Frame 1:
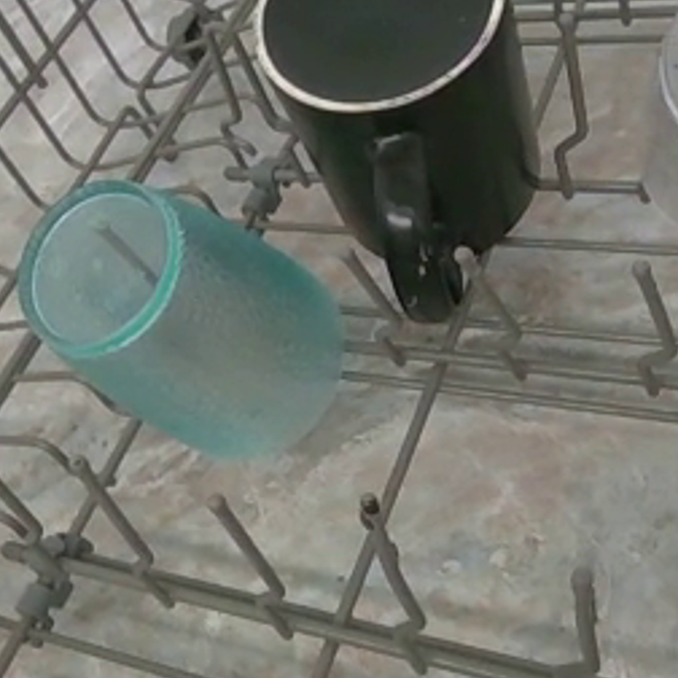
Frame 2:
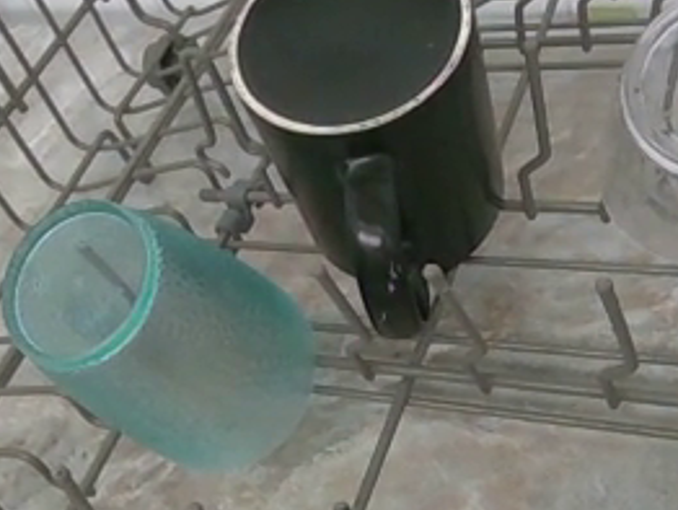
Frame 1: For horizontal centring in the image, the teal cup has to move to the right.
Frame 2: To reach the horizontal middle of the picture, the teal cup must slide right.
